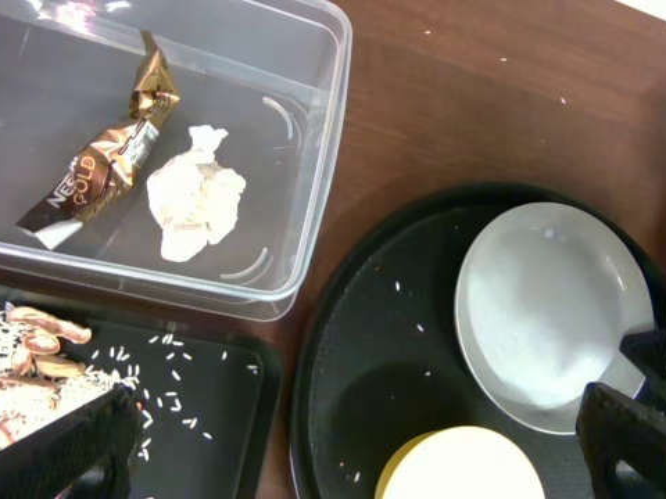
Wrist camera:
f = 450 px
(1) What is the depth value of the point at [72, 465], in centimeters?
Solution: 7.7 centimeters or so.
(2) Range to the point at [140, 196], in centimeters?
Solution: 33.3 centimeters.
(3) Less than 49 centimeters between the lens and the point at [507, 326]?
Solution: yes
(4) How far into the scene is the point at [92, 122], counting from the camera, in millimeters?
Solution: It's roughly 336 millimeters from the lens.
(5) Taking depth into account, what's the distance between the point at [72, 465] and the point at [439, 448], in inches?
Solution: Estimated: 10.1 inches.
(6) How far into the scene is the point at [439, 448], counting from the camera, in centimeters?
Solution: Maybe 28.8 centimeters.
